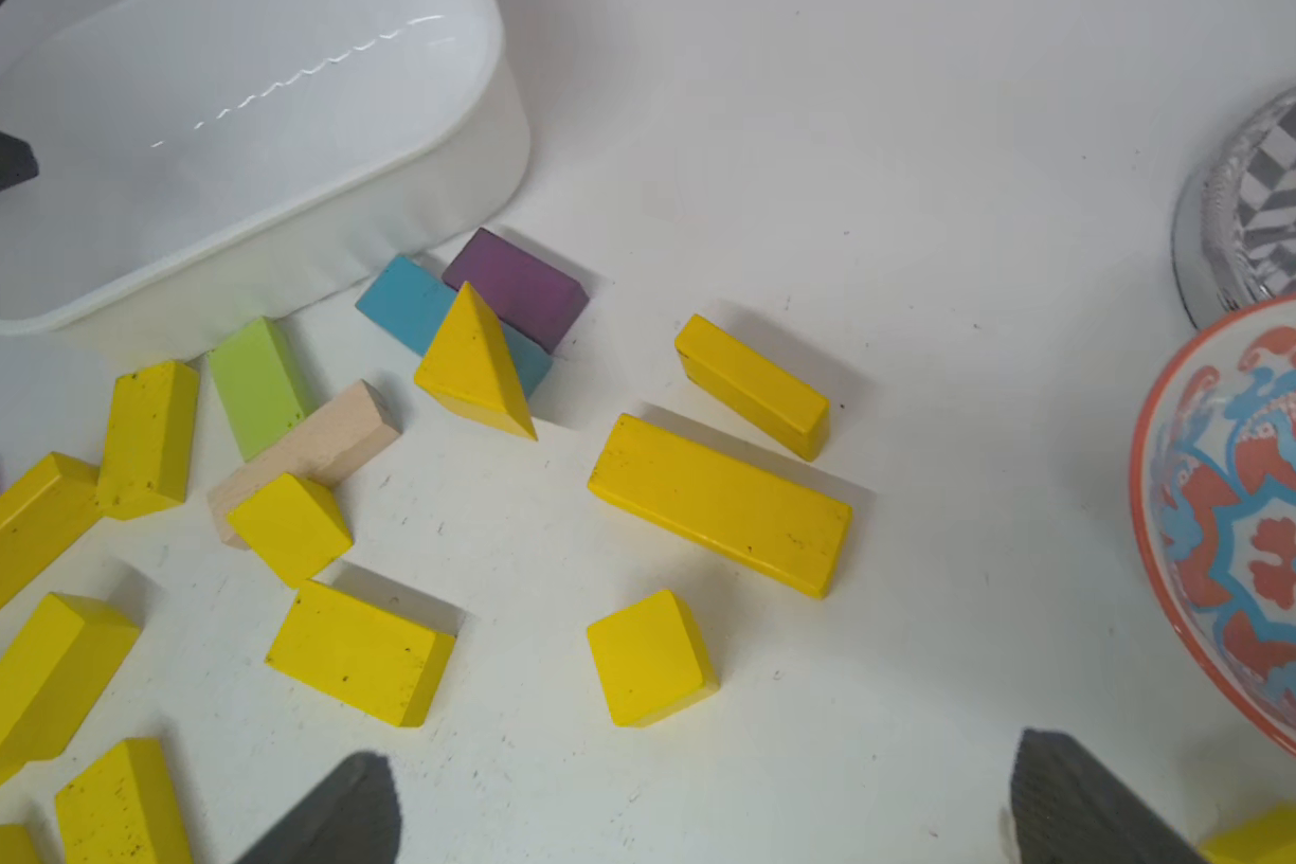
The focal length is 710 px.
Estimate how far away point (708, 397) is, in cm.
28.0
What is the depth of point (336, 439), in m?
0.29
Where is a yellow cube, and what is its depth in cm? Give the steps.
Location: (652, 662)
Edges: (601, 684), (701, 635)
Apparent span = √((701 - 601)² + (684 - 635)²) = 111 px
Real span ≈ 3.4 cm
Depth = focal length · real span / apparent span = 710 · 3.4 / 111 = 21.7 cm
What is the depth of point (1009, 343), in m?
0.27
